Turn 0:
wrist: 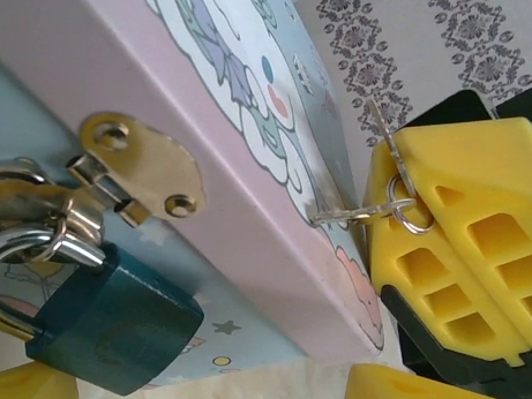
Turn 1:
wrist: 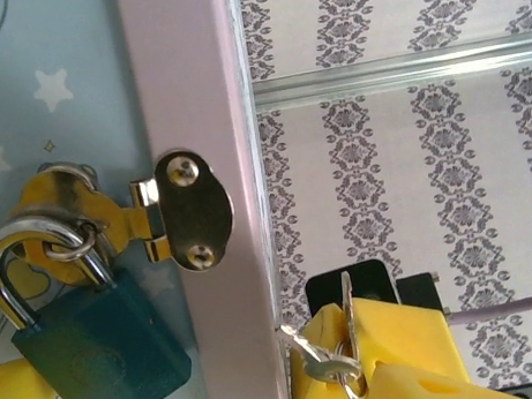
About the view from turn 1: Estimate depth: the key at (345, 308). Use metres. 0.125 meters
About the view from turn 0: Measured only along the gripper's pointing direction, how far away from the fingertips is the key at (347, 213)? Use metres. 0.026 meters
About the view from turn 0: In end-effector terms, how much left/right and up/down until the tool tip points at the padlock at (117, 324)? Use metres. Left 0.017 meters, then up 0.019 meters
